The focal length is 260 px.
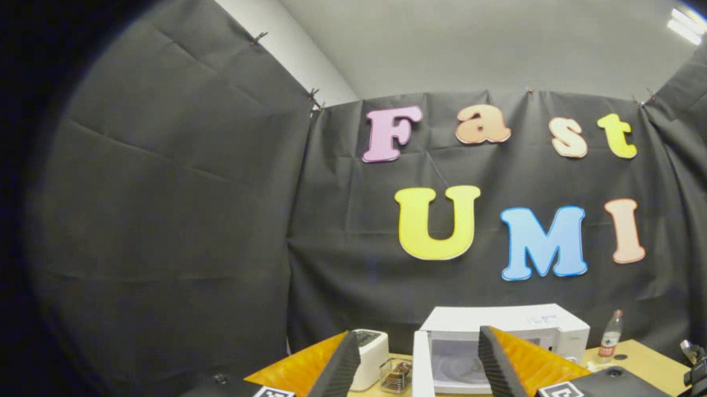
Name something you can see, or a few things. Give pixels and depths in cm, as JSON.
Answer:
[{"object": "microwave oven", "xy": [501, 319], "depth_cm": 53.1}]

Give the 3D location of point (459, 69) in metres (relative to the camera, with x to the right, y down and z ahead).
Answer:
(1.023, -1.617, 2.221)

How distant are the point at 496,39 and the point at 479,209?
83.23 inches

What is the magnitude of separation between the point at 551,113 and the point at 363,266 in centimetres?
126.1

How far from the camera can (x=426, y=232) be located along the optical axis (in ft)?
3.15

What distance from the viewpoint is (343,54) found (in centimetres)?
240.0

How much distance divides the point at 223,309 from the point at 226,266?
0.616 ft

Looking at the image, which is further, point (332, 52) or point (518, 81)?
point (332, 52)

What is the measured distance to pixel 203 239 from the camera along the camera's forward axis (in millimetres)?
799

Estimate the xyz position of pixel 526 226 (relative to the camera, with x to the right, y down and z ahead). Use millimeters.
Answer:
(659, 116, 806)

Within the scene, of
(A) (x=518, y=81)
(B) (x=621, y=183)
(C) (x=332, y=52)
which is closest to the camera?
(B) (x=621, y=183)

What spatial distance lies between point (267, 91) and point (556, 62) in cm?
253.9

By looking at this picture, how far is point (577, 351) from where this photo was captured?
310mm

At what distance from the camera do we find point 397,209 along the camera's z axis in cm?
105.6

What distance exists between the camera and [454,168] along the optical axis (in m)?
1.03

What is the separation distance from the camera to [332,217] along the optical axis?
3.764 ft

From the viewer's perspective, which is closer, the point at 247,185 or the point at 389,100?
the point at 247,185

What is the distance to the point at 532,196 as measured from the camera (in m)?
0.84
